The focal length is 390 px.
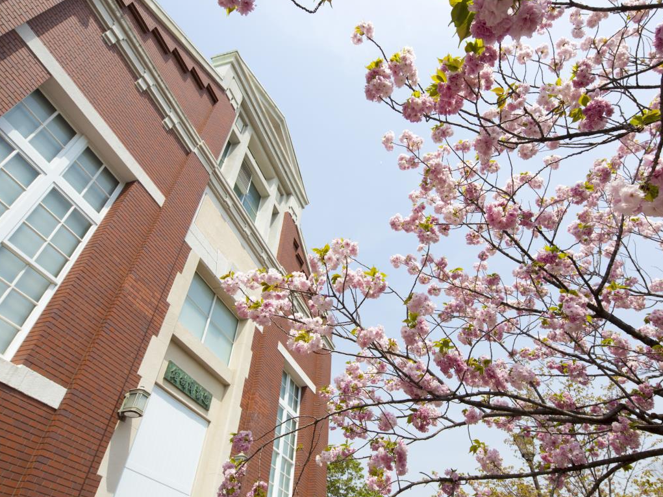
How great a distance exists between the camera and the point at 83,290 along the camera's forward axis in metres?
6.03

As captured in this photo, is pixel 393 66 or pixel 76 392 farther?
pixel 76 392

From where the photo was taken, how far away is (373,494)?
1985cm

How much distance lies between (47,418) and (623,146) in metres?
9.04

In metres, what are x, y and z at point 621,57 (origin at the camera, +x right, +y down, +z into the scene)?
(3.85, -2.54, 4.93)

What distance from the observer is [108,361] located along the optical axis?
20.0 ft

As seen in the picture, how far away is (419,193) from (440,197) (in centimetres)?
60

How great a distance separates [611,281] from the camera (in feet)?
20.3

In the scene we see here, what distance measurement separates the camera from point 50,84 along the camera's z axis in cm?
629

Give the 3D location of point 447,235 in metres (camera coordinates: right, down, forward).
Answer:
(1.97, -0.22, 6.49)

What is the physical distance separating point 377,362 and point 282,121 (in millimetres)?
12499

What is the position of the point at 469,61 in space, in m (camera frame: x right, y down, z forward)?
(1.26, -1.70, 3.49)

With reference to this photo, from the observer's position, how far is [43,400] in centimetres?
513

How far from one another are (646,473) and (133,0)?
19.7 m

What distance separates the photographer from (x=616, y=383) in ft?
15.9

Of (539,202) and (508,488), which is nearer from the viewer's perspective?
(539,202)

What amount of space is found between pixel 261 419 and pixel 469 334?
665 centimetres

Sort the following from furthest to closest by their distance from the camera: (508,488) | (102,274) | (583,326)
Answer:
(508,488), (102,274), (583,326)

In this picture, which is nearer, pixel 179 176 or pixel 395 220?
pixel 395 220

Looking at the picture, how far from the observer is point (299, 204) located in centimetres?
1741

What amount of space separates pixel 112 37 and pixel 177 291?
4904mm

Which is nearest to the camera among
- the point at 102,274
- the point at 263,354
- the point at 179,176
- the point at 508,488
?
the point at 102,274

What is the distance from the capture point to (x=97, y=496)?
550 cm
